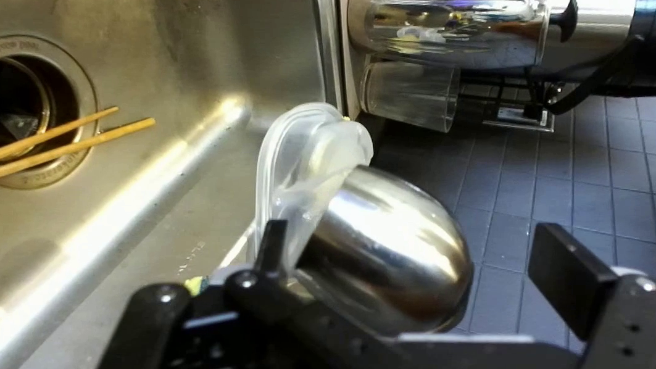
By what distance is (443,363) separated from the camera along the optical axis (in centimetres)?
8.7

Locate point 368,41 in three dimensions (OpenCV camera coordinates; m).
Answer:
(0.046, -0.165, 0.524)

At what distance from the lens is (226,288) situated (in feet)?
0.37

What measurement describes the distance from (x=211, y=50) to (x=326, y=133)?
18.4cm

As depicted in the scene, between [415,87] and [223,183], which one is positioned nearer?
[223,183]

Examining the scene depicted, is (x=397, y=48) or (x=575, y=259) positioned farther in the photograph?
(x=397, y=48)

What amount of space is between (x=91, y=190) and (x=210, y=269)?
0.13 metres

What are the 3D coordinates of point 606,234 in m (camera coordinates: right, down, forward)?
(0.345, 0.062, 0.560)

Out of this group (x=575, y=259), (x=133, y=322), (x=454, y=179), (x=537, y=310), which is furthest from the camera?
(x=454, y=179)

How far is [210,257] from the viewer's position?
39.6 cm

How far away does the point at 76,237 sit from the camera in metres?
0.40

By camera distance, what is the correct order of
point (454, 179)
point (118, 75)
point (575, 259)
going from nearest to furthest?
point (575, 259), point (118, 75), point (454, 179)

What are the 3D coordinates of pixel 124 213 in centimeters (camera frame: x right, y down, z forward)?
(-19.3, 2.8, 43.0)

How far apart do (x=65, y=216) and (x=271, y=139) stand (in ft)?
0.61

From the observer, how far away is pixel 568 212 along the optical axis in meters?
0.59

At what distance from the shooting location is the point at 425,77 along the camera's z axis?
1.832 ft

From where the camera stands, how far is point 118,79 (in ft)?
1.35

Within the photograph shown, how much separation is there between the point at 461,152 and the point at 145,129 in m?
0.48

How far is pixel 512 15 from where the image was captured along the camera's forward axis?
0.45 metres

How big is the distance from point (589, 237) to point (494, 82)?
0.870 ft

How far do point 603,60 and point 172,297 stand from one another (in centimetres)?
60.2

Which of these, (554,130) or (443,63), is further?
(554,130)

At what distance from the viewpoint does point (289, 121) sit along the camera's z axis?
16.25 inches
